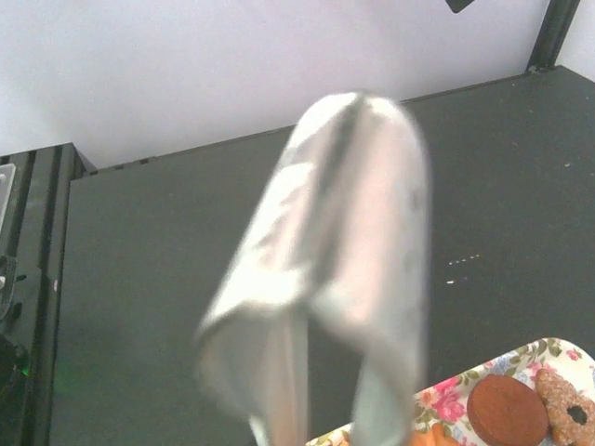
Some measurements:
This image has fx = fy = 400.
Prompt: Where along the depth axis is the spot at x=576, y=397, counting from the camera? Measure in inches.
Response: 9.6

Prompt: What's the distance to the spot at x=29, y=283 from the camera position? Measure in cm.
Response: 34.1

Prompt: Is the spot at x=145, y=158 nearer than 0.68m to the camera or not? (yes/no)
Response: yes

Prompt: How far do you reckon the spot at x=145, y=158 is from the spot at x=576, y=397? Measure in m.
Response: 0.482

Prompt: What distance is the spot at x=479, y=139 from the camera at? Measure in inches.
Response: 18.5

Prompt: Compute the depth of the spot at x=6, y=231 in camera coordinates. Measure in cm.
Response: 39.8

